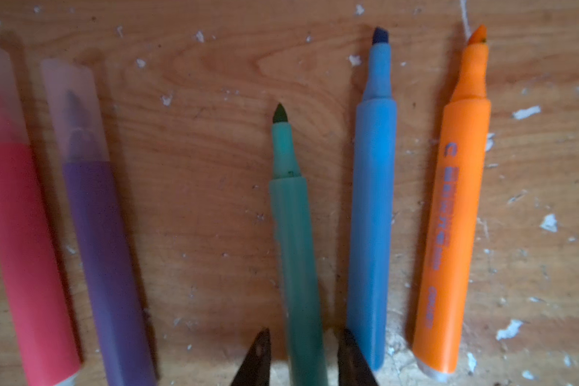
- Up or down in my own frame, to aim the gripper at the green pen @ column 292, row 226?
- You'd move up.
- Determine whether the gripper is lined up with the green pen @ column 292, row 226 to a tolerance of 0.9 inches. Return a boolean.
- false
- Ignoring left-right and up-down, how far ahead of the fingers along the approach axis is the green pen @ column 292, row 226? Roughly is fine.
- 2 centimetres from the fingertips.
